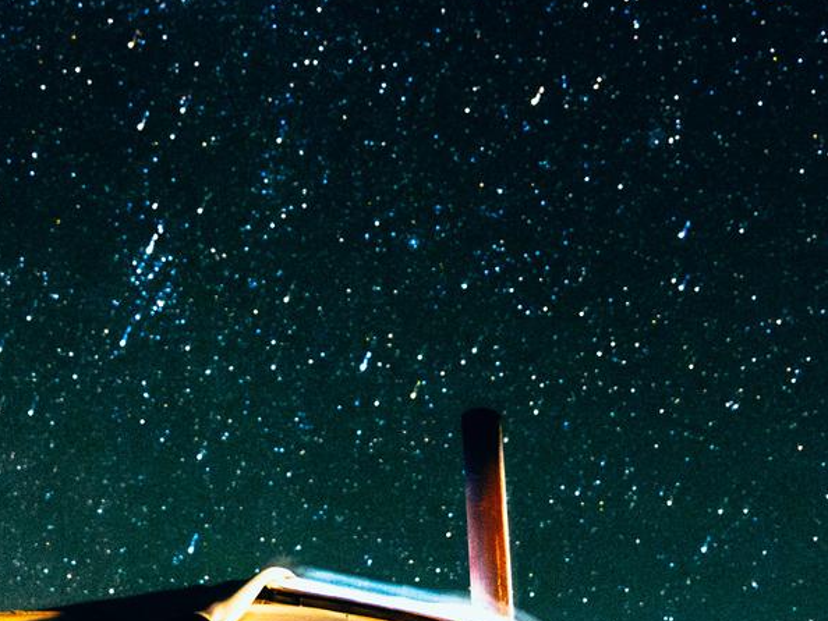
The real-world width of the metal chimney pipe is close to 0.14 metres.
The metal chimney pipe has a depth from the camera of 4.52 metres.
